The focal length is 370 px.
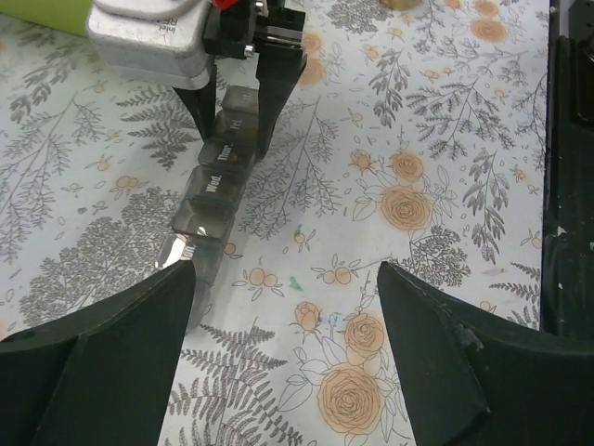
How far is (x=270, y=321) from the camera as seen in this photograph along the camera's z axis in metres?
0.243

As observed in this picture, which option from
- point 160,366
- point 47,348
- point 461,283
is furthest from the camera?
point 461,283

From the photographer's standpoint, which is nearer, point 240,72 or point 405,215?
point 405,215

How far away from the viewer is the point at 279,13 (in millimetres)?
187

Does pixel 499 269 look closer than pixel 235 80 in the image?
Yes

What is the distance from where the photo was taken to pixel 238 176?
0.269 metres

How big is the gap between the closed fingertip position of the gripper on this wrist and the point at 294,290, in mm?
107

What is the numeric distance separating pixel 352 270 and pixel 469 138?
0.562ft

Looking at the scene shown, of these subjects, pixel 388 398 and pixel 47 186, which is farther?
pixel 47 186

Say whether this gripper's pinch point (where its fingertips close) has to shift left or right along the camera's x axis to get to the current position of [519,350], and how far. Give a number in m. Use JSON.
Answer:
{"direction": "right", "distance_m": 0.040}

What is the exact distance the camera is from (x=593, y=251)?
282 mm

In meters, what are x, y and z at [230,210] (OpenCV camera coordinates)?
(-0.041, -0.011, 0.256)

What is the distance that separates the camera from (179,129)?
312mm

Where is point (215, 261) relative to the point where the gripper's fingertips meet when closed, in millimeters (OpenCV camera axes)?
(-49, 6, 99)

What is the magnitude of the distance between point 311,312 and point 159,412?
5.72 inches

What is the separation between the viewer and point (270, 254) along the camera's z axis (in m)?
0.264

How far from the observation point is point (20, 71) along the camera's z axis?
0.334m

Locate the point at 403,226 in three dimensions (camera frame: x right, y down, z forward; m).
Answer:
(0.087, 0.000, 0.280)

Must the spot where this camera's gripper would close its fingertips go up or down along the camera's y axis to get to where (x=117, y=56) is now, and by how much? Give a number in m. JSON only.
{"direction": "up", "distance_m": 0.097}

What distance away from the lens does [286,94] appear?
22.1cm

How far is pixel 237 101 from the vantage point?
0.301 metres

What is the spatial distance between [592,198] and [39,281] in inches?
17.15

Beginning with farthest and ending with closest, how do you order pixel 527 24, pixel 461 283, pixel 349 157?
pixel 527 24 → pixel 349 157 → pixel 461 283

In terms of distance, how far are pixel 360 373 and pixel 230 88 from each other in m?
0.242

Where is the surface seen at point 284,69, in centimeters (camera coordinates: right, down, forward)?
(-0.3, -8.4, 19.5)

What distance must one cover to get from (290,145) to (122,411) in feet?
0.829

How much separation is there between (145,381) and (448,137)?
12.30 inches
